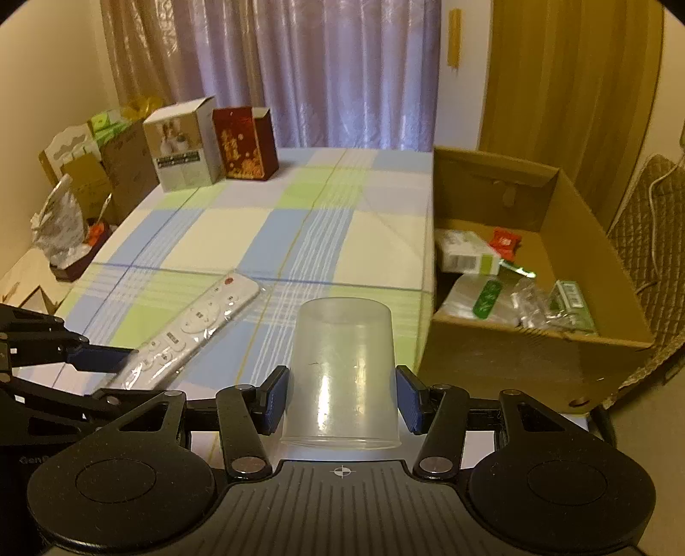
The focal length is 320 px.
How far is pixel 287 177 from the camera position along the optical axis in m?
0.630

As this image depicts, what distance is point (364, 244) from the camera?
46.9 centimetres

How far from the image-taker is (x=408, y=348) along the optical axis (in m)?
0.345

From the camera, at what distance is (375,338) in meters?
0.137

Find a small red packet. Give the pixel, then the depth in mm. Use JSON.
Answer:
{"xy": [505, 242], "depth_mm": 432}

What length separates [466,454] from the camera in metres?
0.254

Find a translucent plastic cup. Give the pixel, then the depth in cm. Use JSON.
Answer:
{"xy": [343, 368], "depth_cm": 12.8}

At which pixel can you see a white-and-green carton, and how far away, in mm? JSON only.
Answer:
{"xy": [469, 257], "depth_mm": 341}

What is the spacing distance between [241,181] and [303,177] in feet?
0.447

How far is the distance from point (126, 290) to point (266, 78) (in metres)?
1.320

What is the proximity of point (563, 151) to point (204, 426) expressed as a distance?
35.07 inches

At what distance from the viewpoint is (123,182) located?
41.01 inches

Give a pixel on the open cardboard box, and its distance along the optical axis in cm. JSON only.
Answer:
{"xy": [574, 240], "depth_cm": 34.4}

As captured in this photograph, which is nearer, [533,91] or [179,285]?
[179,285]

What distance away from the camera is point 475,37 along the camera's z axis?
556 mm

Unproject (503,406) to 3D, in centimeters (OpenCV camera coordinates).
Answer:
(4.6, 3.1, 7.9)

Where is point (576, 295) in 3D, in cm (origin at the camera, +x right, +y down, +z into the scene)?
(27.5, -0.1, 30.1)

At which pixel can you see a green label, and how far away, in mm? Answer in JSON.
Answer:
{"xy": [486, 300], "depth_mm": 310}

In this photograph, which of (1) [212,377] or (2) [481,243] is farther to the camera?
(2) [481,243]

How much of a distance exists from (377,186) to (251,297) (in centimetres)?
45.1

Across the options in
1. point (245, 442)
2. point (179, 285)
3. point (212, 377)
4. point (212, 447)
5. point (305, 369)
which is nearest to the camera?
point (245, 442)

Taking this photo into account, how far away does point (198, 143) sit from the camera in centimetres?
55.5
